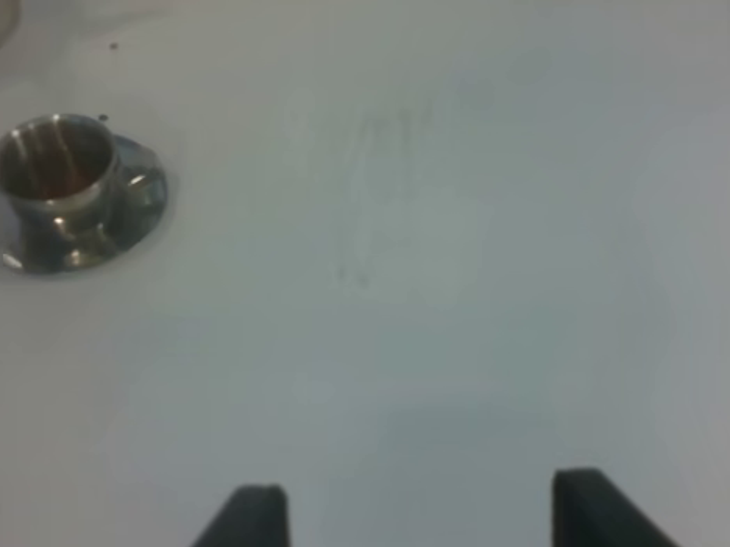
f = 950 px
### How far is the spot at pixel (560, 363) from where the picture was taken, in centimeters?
44.0 centimeters

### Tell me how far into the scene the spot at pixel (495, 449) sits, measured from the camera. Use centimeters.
41.3 centimeters

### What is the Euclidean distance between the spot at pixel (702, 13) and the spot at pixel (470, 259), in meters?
0.255 meters

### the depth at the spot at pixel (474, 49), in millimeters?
576 millimeters

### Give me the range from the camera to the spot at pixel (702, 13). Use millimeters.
600 millimeters

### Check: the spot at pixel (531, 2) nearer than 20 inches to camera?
no

